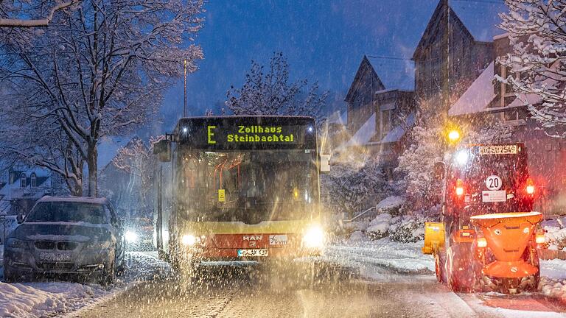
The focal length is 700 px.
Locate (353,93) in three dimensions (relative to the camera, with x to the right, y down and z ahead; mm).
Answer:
(4707, -4362, 47062)

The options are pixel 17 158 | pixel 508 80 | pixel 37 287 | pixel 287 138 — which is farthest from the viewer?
pixel 17 158

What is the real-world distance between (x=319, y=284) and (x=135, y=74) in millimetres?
19240

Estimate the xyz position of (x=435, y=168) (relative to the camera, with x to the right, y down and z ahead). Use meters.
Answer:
(2.75, 0.18, 12.70)

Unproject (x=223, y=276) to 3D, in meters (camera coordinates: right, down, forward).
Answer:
(-1.31, 2.60, 15.58)

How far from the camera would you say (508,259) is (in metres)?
11.0

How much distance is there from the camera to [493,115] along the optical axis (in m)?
30.7

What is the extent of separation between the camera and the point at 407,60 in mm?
45219

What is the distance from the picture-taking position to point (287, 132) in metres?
14.3

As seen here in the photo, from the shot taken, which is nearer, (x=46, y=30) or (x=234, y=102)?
(x=46, y=30)

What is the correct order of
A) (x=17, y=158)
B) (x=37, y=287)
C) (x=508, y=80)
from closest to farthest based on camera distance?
(x=37, y=287)
(x=508, y=80)
(x=17, y=158)

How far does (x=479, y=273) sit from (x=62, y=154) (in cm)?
2977

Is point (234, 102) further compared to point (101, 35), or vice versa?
point (234, 102)

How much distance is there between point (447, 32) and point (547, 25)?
6664 millimetres

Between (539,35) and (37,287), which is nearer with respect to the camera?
(37,287)

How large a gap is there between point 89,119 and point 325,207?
49.9ft

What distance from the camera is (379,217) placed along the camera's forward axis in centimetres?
3131

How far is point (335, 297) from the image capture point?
1130 cm

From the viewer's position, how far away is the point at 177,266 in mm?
14234

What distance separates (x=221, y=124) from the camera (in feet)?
46.9

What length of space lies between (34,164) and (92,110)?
771 cm

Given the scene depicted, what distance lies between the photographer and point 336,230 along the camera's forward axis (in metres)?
33.8

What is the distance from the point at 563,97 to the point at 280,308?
943 centimetres
